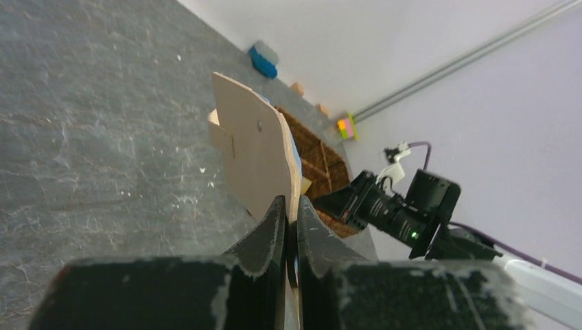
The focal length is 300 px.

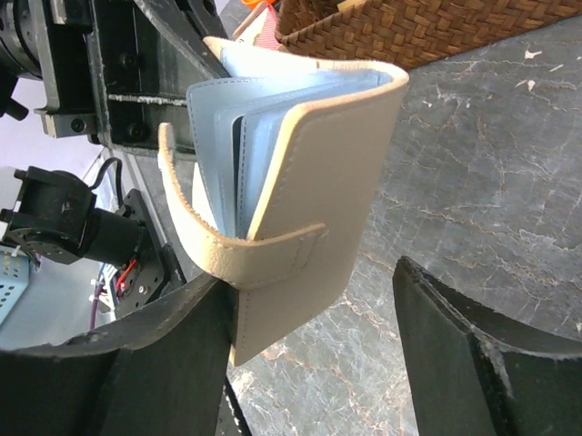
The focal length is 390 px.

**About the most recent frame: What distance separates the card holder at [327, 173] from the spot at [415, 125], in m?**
roughly 0.219 m

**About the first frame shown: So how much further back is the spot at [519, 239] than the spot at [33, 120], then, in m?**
roughly 0.417 m

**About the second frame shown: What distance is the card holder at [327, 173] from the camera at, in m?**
roughly 0.114 m

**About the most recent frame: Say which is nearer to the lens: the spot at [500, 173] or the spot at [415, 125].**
the spot at [500, 173]

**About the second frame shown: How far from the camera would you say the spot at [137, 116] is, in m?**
roughly 0.181 m

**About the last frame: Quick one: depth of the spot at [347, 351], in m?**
roughly 0.279 m

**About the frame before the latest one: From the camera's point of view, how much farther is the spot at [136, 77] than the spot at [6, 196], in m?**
roughly 0.158 m

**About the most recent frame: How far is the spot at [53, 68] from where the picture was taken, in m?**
roughly 0.168 m

